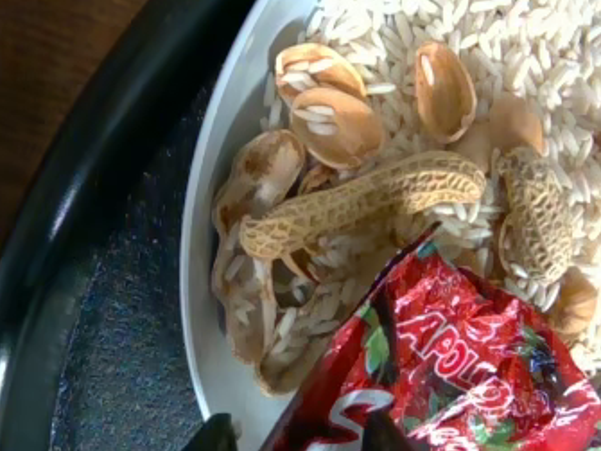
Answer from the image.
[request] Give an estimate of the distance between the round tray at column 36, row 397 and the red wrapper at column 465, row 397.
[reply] 8.3 centimeters.
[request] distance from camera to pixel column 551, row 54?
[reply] 12.6 centimeters.
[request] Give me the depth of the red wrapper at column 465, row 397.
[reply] 10.0 centimeters.
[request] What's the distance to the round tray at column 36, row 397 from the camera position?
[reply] 11.6 centimeters.
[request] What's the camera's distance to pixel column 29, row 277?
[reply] 10.1 centimeters.
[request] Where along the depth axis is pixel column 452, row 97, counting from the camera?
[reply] 12.0 centimeters.
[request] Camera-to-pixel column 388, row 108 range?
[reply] 12.0 centimeters.
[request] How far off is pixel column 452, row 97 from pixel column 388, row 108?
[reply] 1.3 centimeters.
